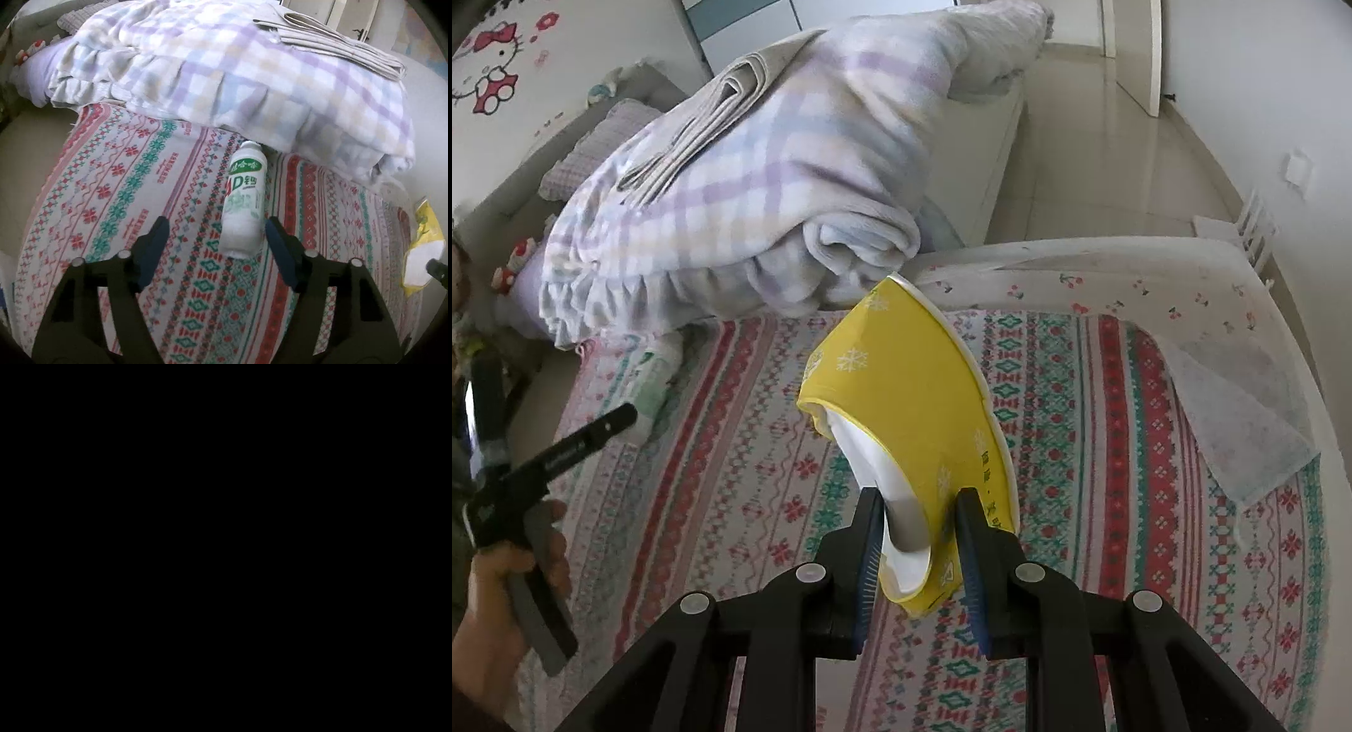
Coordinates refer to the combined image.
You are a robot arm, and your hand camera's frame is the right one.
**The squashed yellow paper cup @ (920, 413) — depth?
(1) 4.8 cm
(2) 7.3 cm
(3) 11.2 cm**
(3) 11.2 cm

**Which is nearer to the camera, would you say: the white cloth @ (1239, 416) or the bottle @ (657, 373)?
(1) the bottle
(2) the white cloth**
(2) the white cloth

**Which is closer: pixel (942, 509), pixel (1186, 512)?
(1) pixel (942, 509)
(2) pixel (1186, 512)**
(1) pixel (942, 509)

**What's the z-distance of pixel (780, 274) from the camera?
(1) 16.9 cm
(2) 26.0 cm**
(2) 26.0 cm

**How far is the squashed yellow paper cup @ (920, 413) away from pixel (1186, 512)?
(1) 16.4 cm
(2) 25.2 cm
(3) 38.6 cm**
(1) 16.4 cm

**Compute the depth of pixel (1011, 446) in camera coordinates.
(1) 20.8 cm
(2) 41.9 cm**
(1) 20.8 cm

